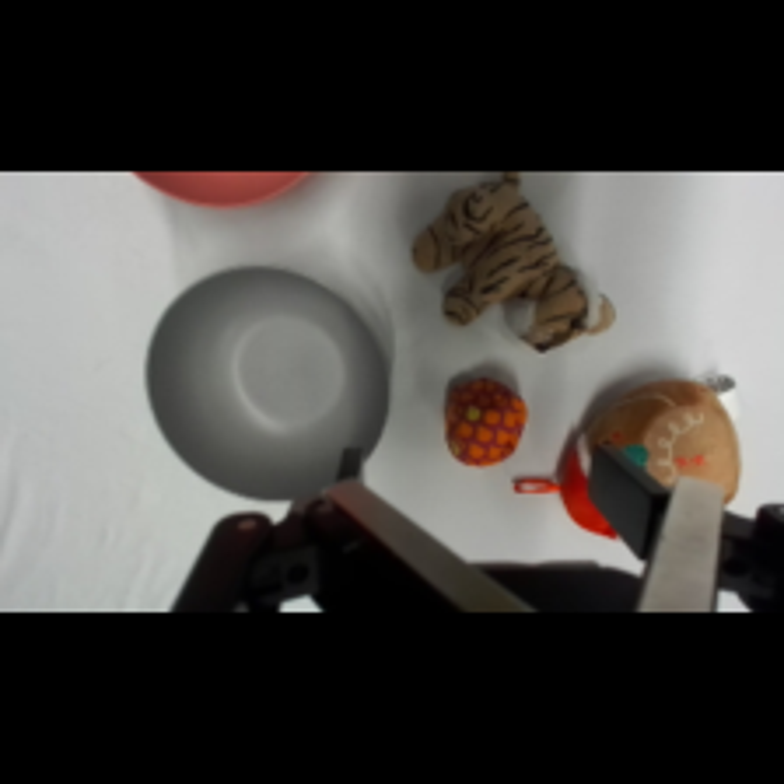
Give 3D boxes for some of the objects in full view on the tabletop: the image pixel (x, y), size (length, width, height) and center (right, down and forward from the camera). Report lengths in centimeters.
- tiger plush toy: [505, 253]; [13.1, 9.0, 7.6]; [8.2, -7.6, 29.9] cm
- orange patterned ball: [488, 418]; [6.2, 5.6, 5.6]; [6.9, 2.0, 33.6] cm
- gray bowl: [260, 383]; [17.0, 16.6, 5.4]; [-9.3, -0.5, 33.8] cm

